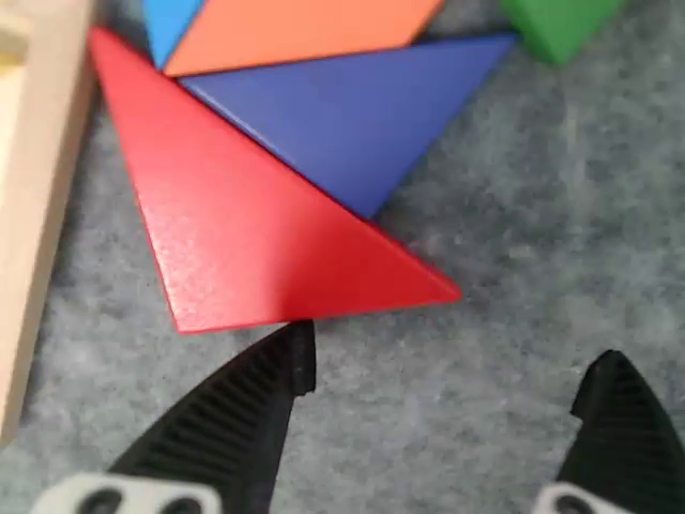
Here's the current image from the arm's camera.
please estimate depth for the surface at 229,210
No need to be exact. Use a full sentence.
=> In this image, the depth of the surface at 229,210 is roughly 11 centimeters.
Which one's nearer, the surface at 119,20 or the surface at 330,372? Use a full sentence.
=> Depth-wise, of the surface at 119,20 and the surface at 330,372, the nearer is the surface at 119,20.
Find the distance between the surface at 580,258 and the camera. No need to be exact. Use a full sentence.
=> The depth at the surface at 580,258 is 12 centimeters.
whats closer to the camera the surface at 636,35 or the surface at 564,334
Use a full sentence.
=> Checking the surface at 636,35 against the surface at 564,334, the one with less depth is the surface at 636,35.
The surface at 172,35 is how far from the camera? No need to be exact. Use a full sentence.
=> The camera sees the surface at 172,35 at a depth of 10 centimeters.
Measure the surface at 229,210 to the surface at 172,35, straight line. No need to be exact. Use a full sentence.
=> From the surface at 229,210 to the surface at 172,35 it is 4 centimeters.
